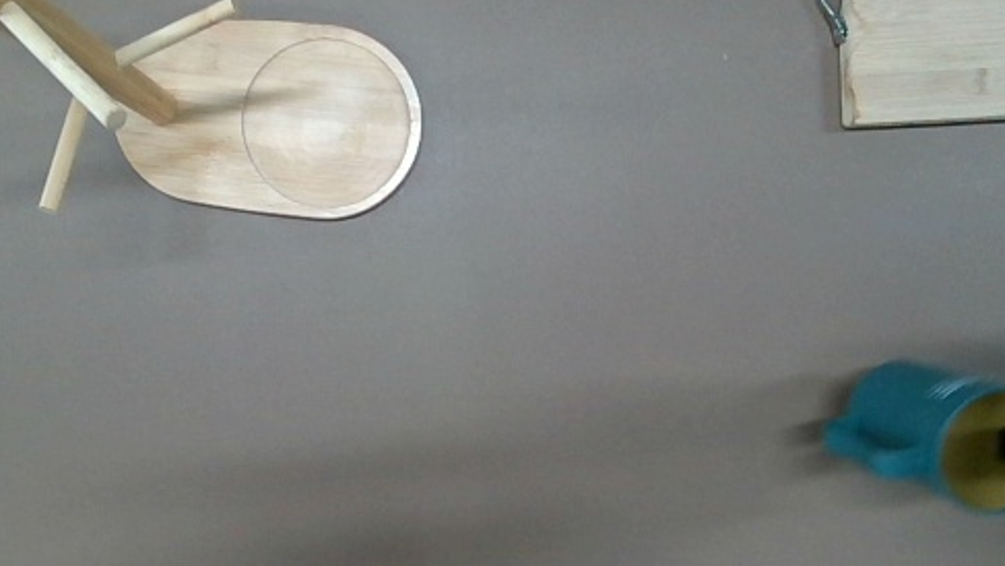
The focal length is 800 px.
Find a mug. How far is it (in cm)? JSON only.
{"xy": [919, 422], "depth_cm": 51.3}
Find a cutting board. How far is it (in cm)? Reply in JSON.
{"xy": [960, 17], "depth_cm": 57.3}
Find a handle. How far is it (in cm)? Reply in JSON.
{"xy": [830, 13], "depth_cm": 58.0}
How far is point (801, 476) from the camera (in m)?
0.608
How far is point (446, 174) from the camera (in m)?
0.585
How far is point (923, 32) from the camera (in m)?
0.574
